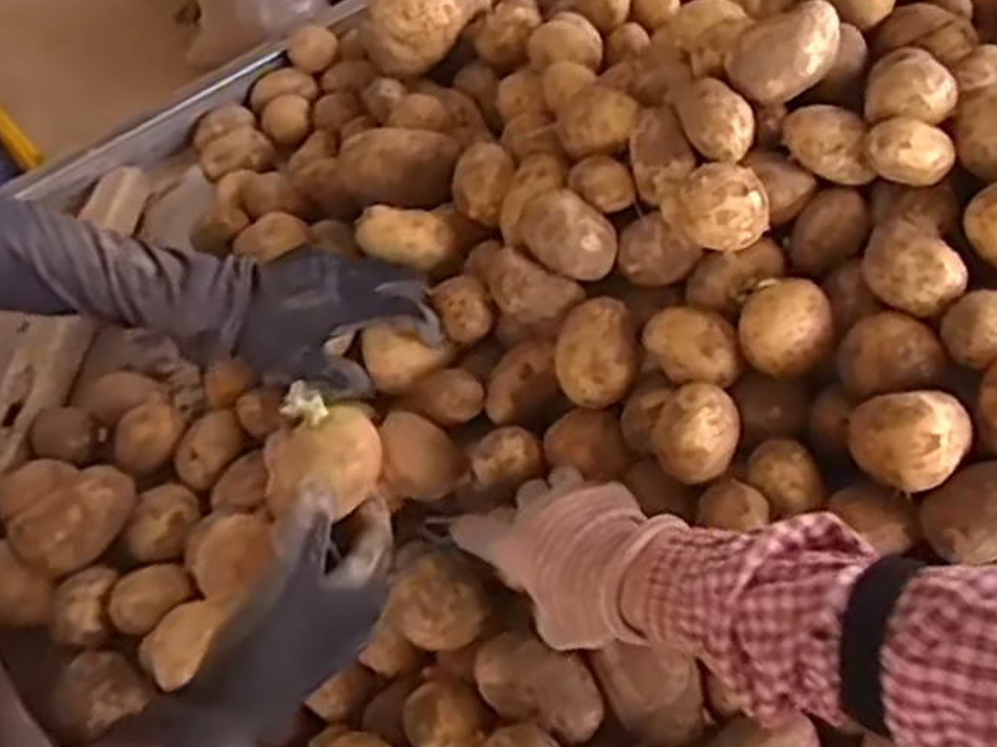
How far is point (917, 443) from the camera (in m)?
0.50
